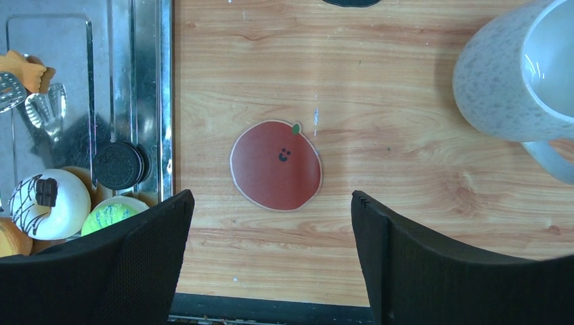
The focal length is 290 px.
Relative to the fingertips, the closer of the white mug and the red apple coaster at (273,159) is the red apple coaster.
